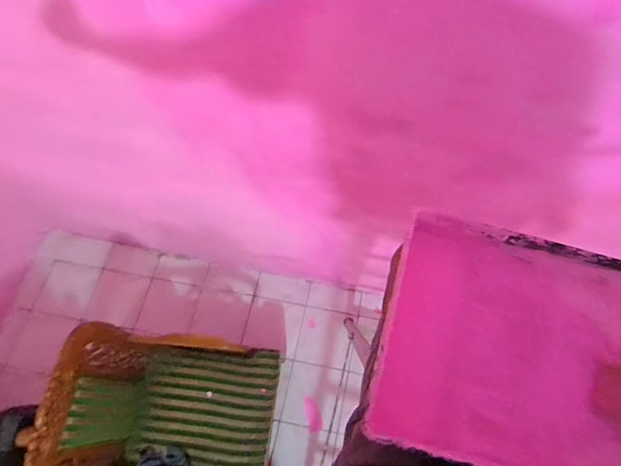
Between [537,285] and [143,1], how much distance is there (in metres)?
0.866

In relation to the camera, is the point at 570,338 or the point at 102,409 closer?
the point at 570,338

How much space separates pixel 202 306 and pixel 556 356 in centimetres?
220.3

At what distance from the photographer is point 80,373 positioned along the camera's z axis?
1669 millimetres

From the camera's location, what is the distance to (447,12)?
0.796 m

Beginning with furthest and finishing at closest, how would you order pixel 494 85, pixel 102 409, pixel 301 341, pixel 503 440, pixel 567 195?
pixel 301 341
pixel 102 409
pixel 567 195
pixel 494 85
pixel 503 440

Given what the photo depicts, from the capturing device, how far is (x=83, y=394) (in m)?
1.675

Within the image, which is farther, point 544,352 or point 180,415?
point 180,415

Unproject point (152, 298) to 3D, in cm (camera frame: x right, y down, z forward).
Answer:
(-91.3, 38.6, 257.4)

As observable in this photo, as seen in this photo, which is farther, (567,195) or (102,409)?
(102,409)

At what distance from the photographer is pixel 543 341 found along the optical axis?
0.503 meters

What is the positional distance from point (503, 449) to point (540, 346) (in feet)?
0.435

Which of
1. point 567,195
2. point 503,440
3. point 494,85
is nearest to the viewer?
point 503,440

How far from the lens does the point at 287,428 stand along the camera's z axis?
2.248 meters

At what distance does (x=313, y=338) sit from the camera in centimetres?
239.3

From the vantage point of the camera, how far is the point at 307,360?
2.369 m

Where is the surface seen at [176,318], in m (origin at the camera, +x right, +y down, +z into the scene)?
(-0.752, 0.491, 2.508)

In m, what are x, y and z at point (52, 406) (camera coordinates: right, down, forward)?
(-0.847, 0.577, 1.498)

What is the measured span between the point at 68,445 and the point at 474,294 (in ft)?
5.416

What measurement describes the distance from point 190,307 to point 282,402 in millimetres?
748

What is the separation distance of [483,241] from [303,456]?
6.670ft

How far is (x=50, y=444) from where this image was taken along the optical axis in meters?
1.479

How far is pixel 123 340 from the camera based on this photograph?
179.0 cm
